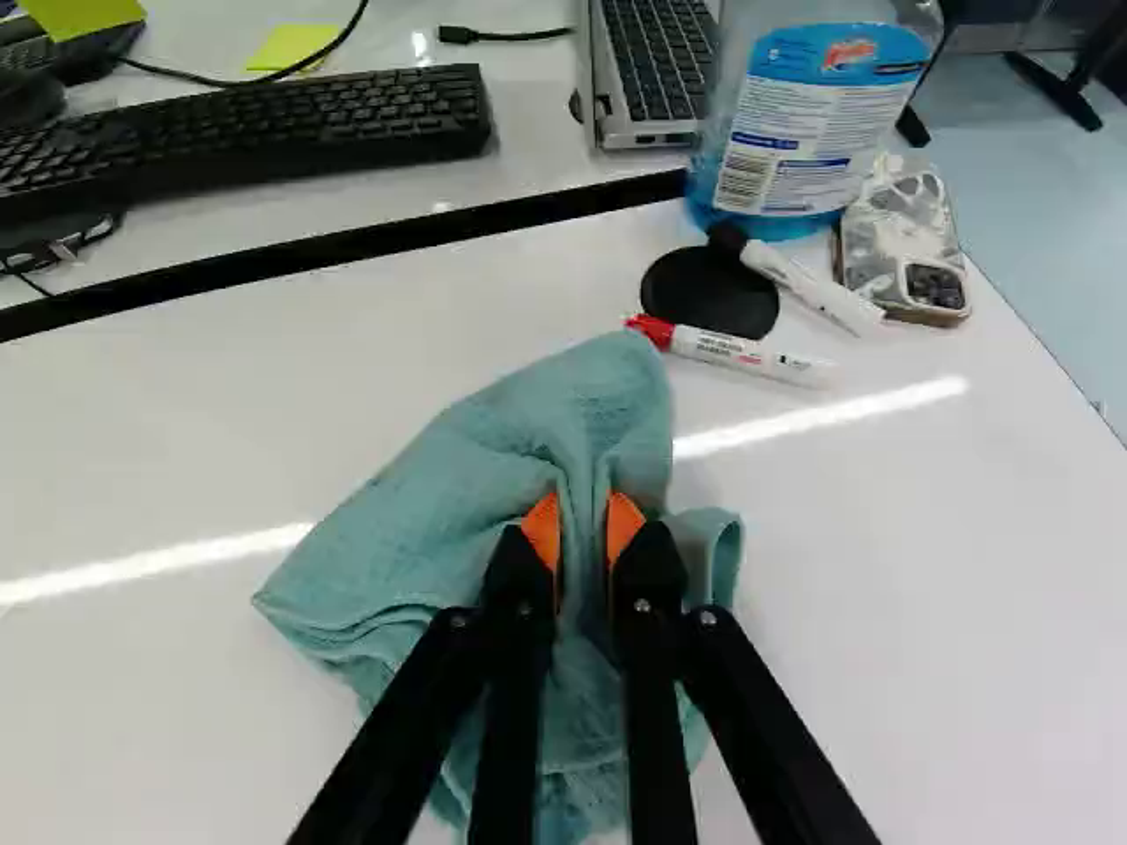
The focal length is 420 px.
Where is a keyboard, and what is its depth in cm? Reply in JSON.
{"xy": [330, 124], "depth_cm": 31.0}
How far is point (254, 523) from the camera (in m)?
0.214
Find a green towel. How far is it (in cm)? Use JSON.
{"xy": [576, 423], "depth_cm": 18.0}
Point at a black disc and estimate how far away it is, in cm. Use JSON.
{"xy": [694, 286], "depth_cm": 27.4}
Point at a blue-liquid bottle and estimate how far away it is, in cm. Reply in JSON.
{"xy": [816, 74], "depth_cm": 20.3}
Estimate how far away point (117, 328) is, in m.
0.269
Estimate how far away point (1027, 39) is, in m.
1.789
